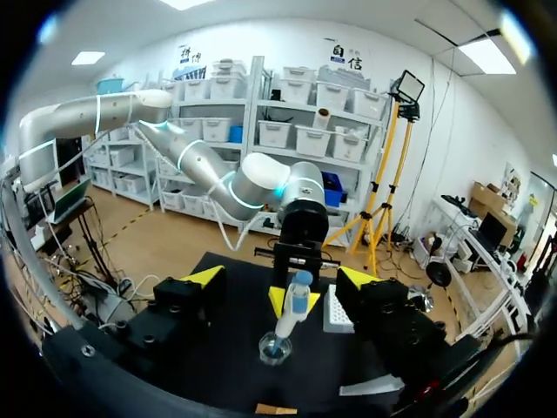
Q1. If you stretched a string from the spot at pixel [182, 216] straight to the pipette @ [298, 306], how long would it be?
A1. approximately 2.30 m

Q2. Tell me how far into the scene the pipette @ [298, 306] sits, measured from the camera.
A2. approximately 0.17 m

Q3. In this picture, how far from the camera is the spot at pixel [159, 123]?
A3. approximately 0.40 m

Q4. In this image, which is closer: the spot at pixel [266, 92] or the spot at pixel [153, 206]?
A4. the spot at pixel [266, 92]

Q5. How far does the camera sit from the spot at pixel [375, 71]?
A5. approximately 1.48 m

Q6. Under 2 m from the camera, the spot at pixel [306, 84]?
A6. yes

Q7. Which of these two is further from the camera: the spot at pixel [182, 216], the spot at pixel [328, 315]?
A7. the spot at pixel [182, 216]

